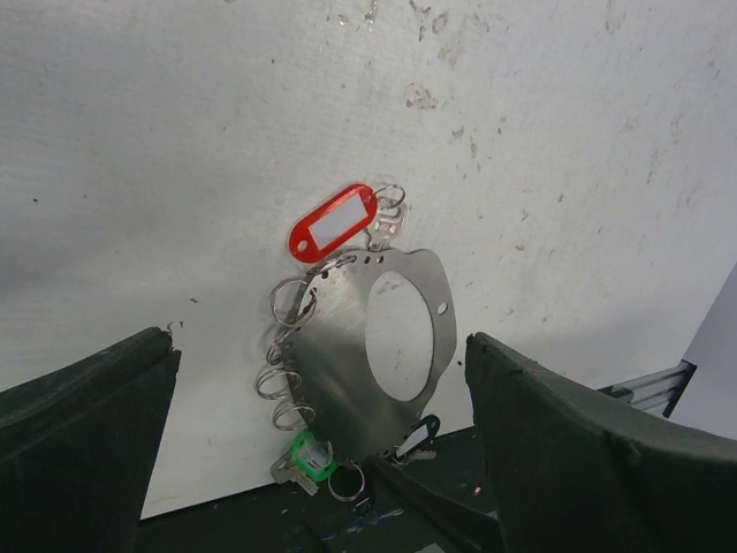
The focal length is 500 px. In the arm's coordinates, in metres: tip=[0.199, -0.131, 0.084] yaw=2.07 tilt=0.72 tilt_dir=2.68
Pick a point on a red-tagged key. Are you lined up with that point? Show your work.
Red-tagged key: pixel (339, 219)
Spot straight below the gripper: (214, 249)
Error right in the picture ~ 0.062 m
Error up in the picture ~ 0.000 m
Picture right, in the arm's axes = (cos(yaw), sin(yaw)) = (cos(2.07), sin(2.07)) = (-0.479, 0.878)
Picture up, in the arm's axes = (-sin(yaw), cos(yaw)) = (-0.878, -0.479)
Move = error right * picture right + error up * picture up = 0.062 * (-0.479, 0.878) + 0.000 * (-0.878, -0.479) = (-0.030, 0.054) m
New position = tip + move = (0.199, -0.131) + (-0.030, 0.054) = (0.169, -0.077) m
Length of the move = sqrt((-0.030)**2 + 0.054**2) = 0.062 m
Lined up (within 0.02 m)? 0.062 >= 0.02, so no
